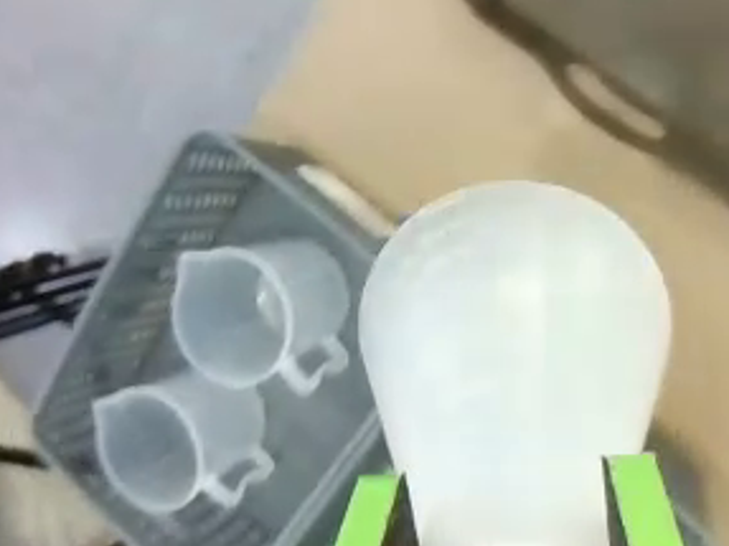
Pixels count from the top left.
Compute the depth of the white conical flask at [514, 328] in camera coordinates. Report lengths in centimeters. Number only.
18.2
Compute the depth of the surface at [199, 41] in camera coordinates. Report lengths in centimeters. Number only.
176.5
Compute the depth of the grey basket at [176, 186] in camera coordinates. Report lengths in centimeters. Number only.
64.7
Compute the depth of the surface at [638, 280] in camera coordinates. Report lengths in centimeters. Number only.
21.2
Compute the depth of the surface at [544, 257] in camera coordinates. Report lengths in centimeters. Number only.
20.1
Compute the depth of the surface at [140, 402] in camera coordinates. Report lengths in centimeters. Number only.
68.9
